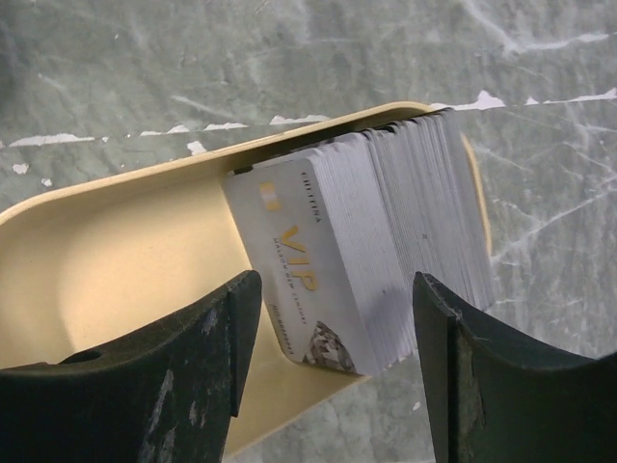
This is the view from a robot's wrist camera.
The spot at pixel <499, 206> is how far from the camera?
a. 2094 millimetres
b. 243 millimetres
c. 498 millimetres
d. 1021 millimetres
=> b
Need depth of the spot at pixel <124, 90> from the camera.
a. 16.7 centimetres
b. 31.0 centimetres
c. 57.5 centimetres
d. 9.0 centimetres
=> a
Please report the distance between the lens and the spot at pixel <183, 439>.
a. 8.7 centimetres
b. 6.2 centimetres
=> a
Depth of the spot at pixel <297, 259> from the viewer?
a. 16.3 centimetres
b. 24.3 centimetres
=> a
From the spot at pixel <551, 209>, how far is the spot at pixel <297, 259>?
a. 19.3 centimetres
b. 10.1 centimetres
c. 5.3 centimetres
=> a
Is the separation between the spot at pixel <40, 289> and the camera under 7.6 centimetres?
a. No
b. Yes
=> a
